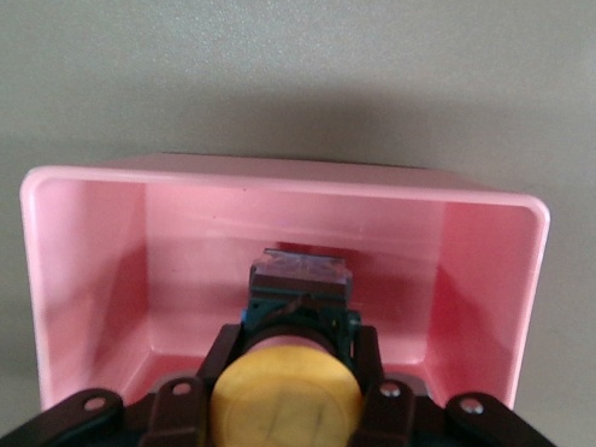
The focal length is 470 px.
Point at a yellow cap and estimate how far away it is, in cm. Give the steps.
Pixel: (284, 400)
Edges: (211, 409), (360, 409)
Size in pixels = 360 - 211 = 149 px
Physical size: about 3.7 cm
Depth = focal length * physical size / size in pixels = 470 * 3.7 / 149 = 11.7 cm
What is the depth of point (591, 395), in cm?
23.0
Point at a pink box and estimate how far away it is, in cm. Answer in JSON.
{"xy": [142, 243], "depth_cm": 19.6}
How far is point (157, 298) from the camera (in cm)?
20.6
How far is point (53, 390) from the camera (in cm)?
13.7
